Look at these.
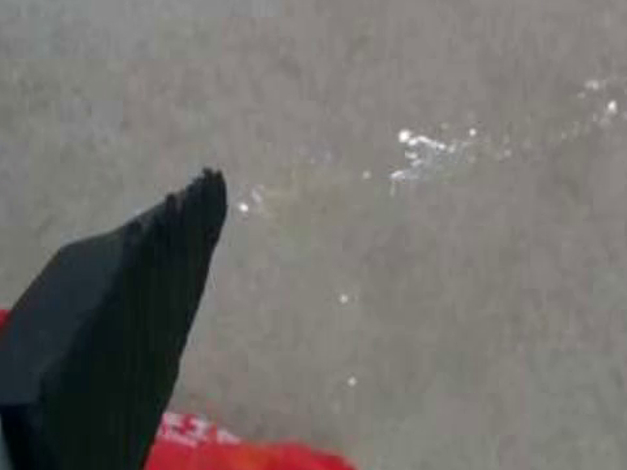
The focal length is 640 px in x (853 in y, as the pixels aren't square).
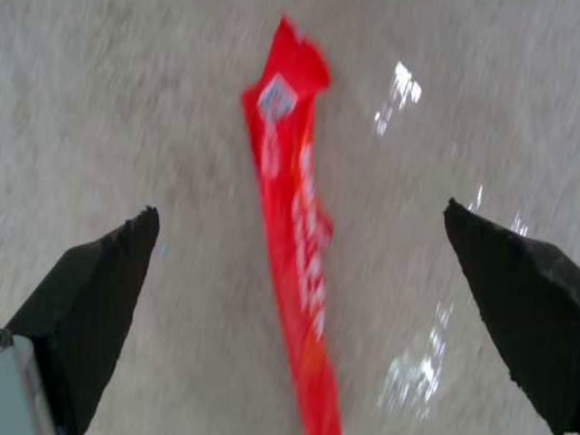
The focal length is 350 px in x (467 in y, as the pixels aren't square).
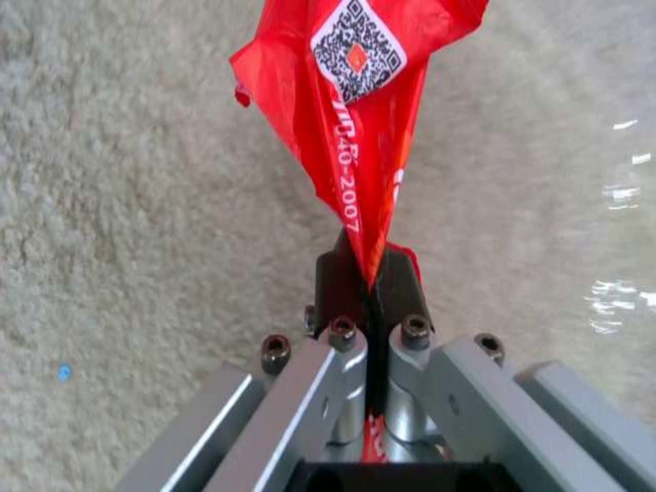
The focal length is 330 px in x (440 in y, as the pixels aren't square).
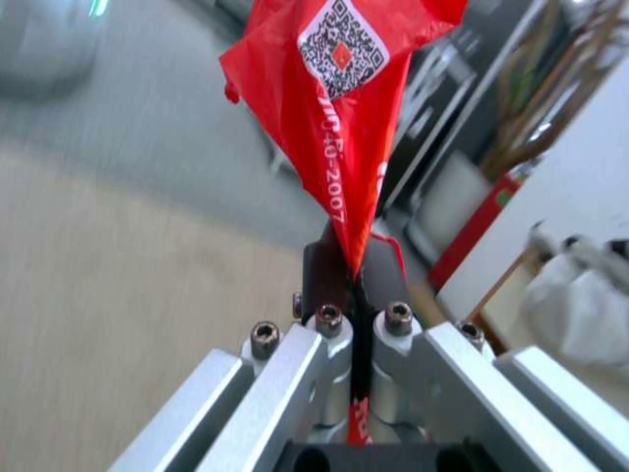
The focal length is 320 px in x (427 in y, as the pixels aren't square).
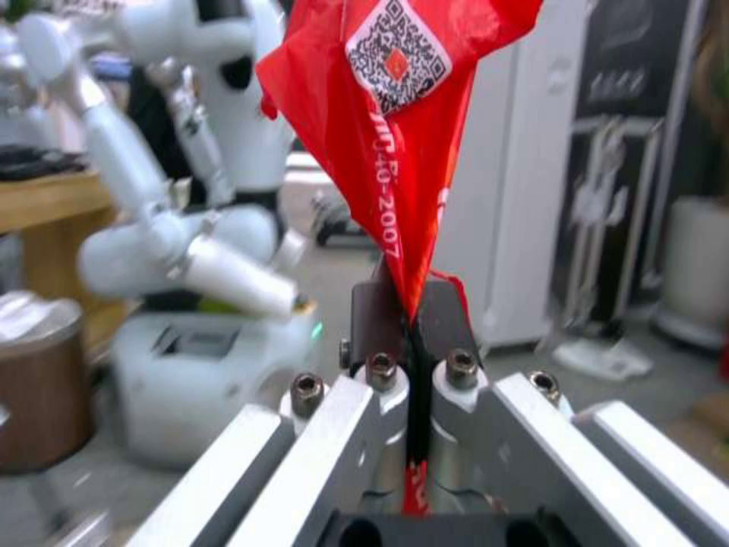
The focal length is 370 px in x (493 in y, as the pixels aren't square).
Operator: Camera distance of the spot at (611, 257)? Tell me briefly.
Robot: 162.5 cm or so.
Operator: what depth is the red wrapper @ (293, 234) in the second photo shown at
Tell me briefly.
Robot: Approximately 23.2 cm.
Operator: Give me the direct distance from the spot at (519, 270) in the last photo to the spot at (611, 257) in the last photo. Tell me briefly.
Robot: 54.6 cm
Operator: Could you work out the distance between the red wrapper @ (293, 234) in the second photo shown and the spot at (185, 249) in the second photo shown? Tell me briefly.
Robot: Just about 8.1 cm.
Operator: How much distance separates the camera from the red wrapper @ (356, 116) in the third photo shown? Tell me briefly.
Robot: Maybe 10.1 cm.
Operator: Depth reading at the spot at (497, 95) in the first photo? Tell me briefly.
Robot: Roughly 52.4 cm from the viewpoint.
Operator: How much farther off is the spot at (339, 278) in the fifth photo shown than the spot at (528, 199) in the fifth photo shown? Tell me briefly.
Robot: Looks like 79.4 cm.
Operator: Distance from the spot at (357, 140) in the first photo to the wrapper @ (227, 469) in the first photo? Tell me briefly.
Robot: Straight line: 21.6 cm.
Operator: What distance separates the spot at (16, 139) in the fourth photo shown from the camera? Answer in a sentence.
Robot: I'd say 65.1 cm.
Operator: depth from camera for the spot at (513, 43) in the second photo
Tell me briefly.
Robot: Approximately 27.5 cm.
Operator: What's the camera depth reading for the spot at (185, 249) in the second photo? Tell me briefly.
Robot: 25.5 cm from the camera.
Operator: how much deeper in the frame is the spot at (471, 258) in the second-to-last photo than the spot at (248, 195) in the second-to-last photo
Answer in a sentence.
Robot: It's 22.8 cm deeper.
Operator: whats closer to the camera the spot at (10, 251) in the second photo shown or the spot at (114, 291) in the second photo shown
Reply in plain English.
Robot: The spot at (114, 291) in the second photo shown, by the look of it.
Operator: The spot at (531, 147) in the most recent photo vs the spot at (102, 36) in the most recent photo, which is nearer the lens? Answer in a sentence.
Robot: The spot at (102, 36) in the most recent photo is closer to the camera.
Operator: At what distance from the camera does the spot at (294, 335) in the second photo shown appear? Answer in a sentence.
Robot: Its depth is about 23.1 cm.
